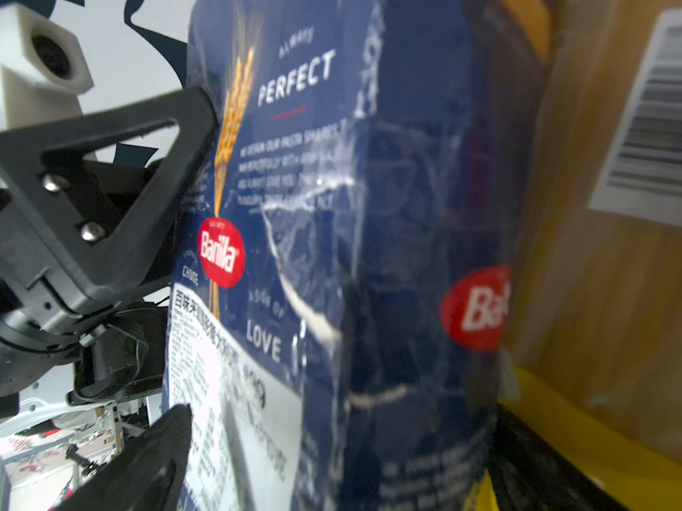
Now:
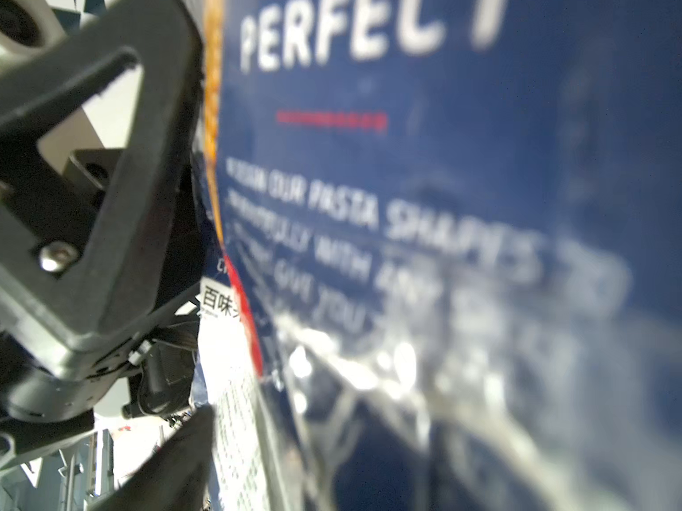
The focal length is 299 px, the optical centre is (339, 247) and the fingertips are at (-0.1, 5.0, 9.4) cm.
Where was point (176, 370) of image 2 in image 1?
[119, 358]
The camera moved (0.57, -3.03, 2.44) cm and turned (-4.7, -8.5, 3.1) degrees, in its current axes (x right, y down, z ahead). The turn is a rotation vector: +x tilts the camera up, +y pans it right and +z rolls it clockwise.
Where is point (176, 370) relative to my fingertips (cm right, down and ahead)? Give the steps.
Same point in image 1: (119, 358)
Lens distortion: small
With the camera's turn undone = (119, 358) rotated by (4.7, 8.5, -3.1) degrees = (190, 332)
Shift in y = 332 - 370 = -38 px
Pixels from centre = 332 - 247 = 85 px
Depth = (focal length * move down - pixels from centre * move ahead) / shift = (299 * (-3.03) - 85 * 2.44) / (-38) = (-905.97 - 207.4) / (-38) = -1113.37 / (-38) = 29.3 cm
Right of the camera ≈ -16.0 cm
Down from the camera ≈ 11.3 cm
Offset = (right, down, depth) - fingertips = (-16.0, 11.3, 29.3) - (-0.1, 5.0, 9.4) = (-15.9, 6.3, 19.9) cm
Between the fingers? no
